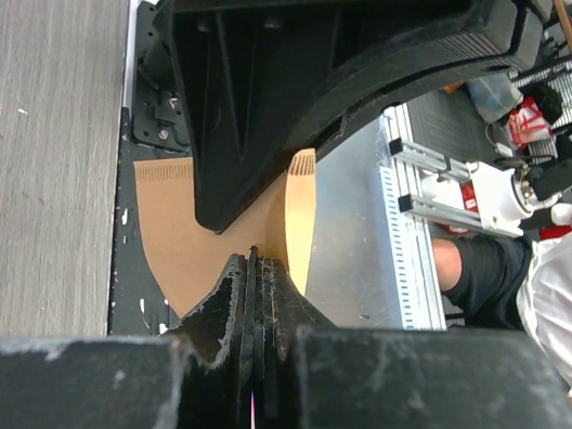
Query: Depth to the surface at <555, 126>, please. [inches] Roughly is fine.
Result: 141 inches
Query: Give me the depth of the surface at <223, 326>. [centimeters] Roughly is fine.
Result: 8 centimeters
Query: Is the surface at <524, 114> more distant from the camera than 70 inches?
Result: Yes
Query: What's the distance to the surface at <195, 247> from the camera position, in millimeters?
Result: 174 millimeters
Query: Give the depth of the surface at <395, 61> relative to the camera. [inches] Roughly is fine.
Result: 4 inches
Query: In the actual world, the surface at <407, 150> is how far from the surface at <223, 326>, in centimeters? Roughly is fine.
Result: 77 centimeters
